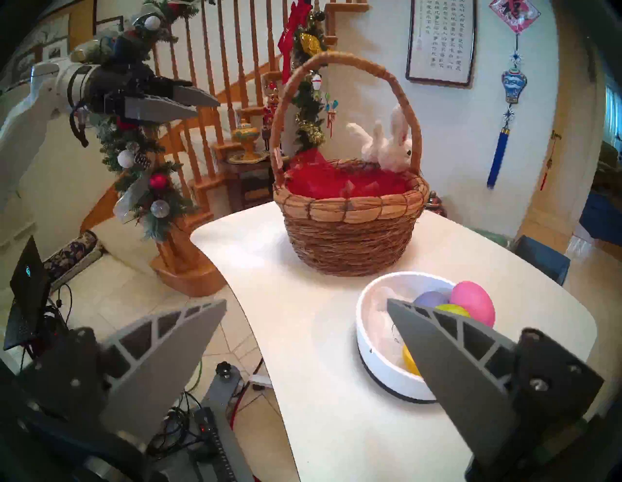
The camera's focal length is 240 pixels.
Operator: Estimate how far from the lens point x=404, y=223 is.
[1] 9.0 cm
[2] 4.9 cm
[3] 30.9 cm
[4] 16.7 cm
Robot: 3
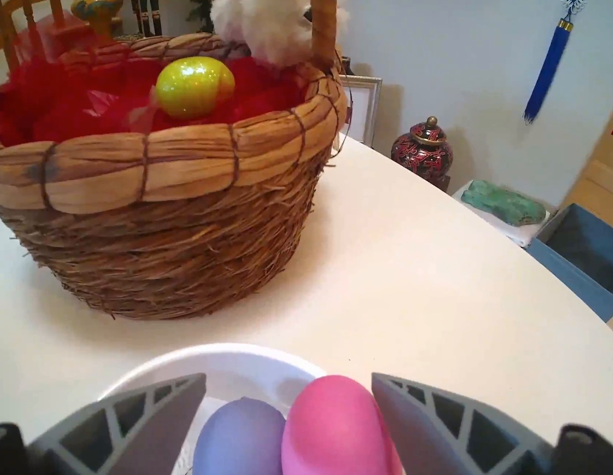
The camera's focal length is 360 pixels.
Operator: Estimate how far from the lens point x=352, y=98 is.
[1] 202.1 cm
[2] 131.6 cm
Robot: 2
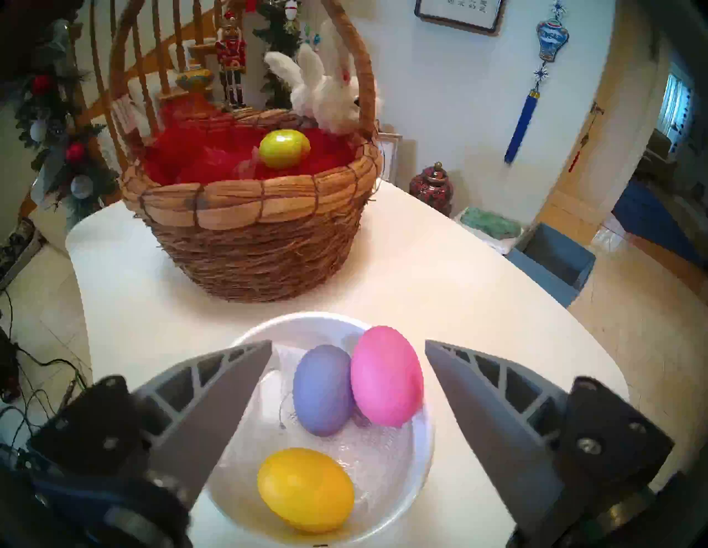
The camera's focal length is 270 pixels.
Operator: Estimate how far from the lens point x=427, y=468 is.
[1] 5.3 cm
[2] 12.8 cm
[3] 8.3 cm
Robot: 2
